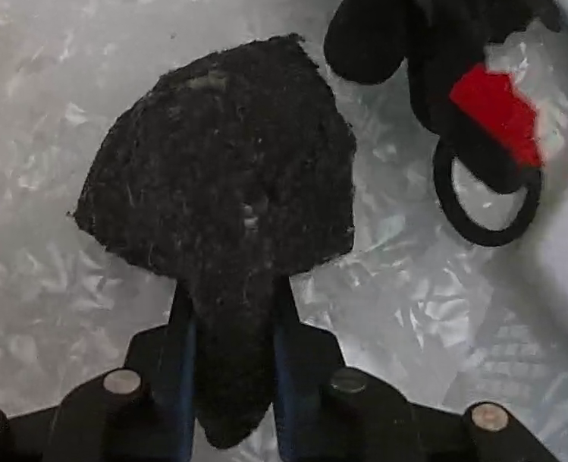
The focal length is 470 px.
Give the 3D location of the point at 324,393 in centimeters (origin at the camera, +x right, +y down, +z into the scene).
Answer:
(0.8, 2.9, 7.9)

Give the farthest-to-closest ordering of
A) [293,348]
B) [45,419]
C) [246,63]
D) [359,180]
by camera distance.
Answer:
[359,180]
[246,63]
[293,348]
[45,419]

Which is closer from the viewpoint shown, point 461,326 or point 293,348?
point 293,348

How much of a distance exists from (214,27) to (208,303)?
0.349 feet

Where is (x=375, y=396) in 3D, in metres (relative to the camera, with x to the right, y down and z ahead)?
(0.016, 0.028, 0.076)

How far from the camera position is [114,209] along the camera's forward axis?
0.392 ft

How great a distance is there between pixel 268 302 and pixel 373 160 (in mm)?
67

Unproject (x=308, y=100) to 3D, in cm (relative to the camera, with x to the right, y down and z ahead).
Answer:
(0.7, -3.6, 12.6)

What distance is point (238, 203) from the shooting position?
10.8 centimetres

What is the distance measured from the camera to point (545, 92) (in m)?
0.16

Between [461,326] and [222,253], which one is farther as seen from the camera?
[461,326]

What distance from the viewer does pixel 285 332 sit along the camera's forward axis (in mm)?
98

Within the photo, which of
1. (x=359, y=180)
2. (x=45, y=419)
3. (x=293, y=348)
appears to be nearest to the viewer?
(x=45, y=419)

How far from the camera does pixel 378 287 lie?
140 millimetres

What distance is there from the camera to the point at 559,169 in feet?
0.51

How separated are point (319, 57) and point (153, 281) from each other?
0.10 m

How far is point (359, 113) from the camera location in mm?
154

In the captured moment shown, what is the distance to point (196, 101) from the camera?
115 mm

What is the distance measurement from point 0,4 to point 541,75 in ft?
0.77

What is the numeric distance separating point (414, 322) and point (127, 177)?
94 millimetres

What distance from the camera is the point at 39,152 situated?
14.3 cm

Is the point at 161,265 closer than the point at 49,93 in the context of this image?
Yes

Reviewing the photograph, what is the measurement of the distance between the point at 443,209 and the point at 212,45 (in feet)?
0.32
